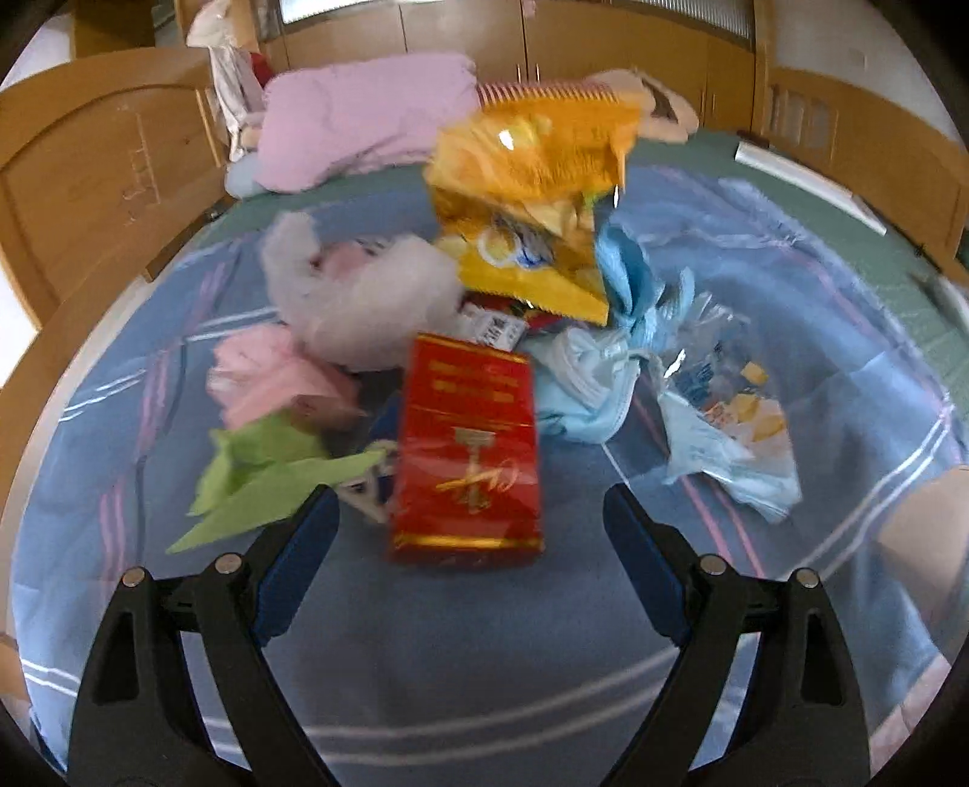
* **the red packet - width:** 56 mm
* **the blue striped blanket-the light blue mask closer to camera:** The blue striped blanket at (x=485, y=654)
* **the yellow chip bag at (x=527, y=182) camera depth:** 162 mm
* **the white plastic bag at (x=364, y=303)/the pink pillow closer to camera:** The white plastic bag
